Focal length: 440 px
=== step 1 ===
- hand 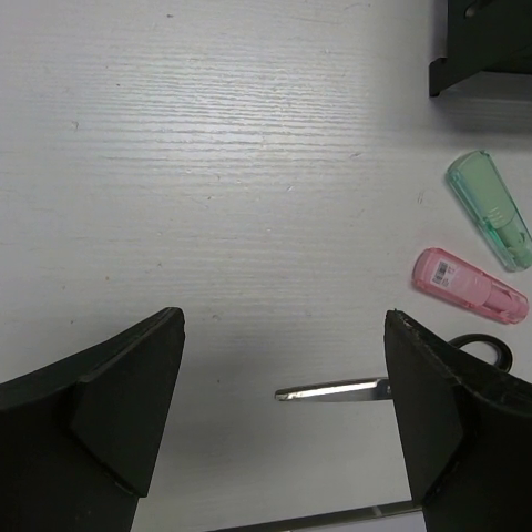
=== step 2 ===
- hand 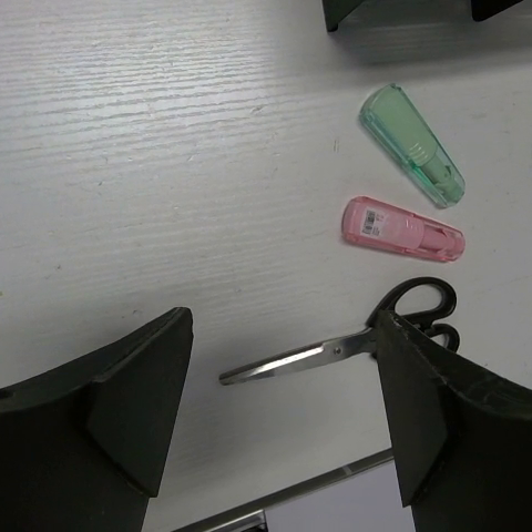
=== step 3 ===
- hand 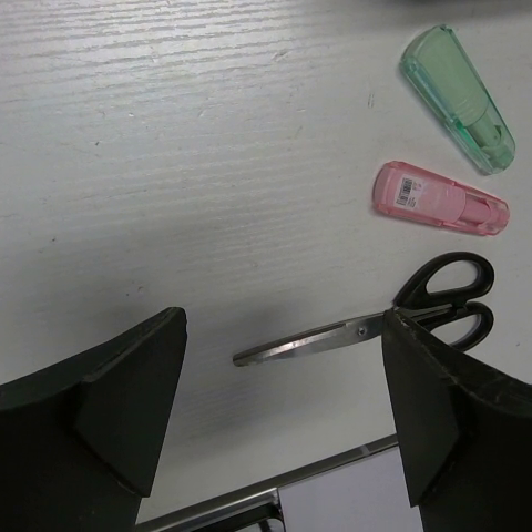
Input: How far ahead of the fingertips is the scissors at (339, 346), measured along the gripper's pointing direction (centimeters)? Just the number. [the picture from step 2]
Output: 5.1
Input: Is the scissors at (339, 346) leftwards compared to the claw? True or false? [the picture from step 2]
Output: false
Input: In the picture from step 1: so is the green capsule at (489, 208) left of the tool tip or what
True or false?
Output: false
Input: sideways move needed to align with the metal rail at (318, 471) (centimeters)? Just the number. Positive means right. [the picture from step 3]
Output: 1.8
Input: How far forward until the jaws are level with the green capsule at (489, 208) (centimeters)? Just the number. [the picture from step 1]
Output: 11.7
